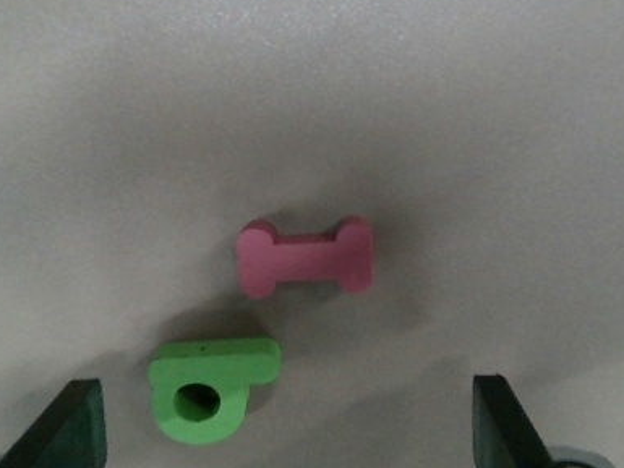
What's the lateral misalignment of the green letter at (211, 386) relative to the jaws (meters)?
0.019 meters left
